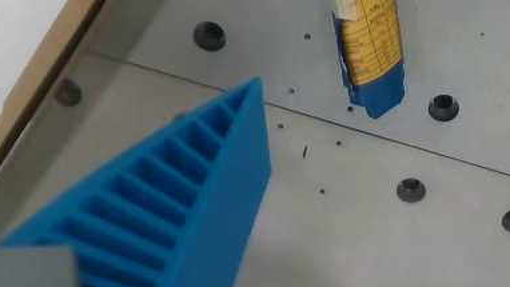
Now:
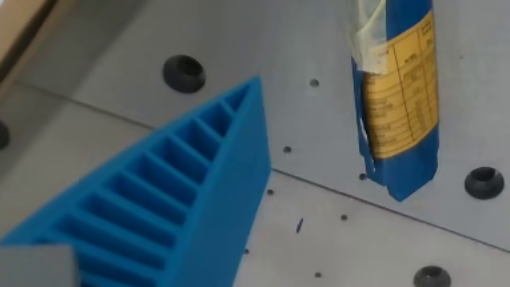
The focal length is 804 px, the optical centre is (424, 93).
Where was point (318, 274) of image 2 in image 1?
[322, 190]
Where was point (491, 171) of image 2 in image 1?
[449, 99]
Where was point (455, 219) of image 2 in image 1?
[424, 139]
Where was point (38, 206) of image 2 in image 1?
[103, 148]
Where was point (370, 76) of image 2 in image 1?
[345, 22]
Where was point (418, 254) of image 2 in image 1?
[398, 169]
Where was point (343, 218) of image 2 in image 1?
[338, 143]
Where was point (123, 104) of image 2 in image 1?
[165, 62]
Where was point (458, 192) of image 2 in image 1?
[423, 116]
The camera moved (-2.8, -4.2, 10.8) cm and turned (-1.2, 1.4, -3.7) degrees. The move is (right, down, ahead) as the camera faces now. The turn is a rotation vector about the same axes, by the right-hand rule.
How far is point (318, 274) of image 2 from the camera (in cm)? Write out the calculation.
In image 1: (322, 190)
Lens distortion: small
Without the rotation = (322, 190) rotated by (1.2, -1.4, 3.7) degrees = (297, 166)
Disparity in y = 166 − 274 = -108 px
Pixels from centre = 166 − 93 = 73 px
Depth = (focal length × move down − pixels from centre × move ahead) ÷ disparity = (804 × (-4.2) − 73 × 10.8) ÷ (-108) = (-3376.8 − 788.4) ÷ (-108) = -4165.2 ÷ (-108) = 38.6 cm
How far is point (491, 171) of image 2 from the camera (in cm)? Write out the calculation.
In image 1: (449, 99)
Lens distortion: small
Without the rotation = (449, 99) rotated by (1.2, -1.4, 3.7) degrees = (429, 83)
Disparity in y = 83 − 171 = -88 px
Pixels from centre = 83 − 93 = -10 px
Depth = (focal length × move down − pixels from centre × move ahead) ÷ disparity = (804 × (-4.2) − (-10) × 10.8) ÷ (-88) = (-3376.8 − (-108)) ÷ (-88) = -3268.8 ÷ (-88) = 37.1 cm
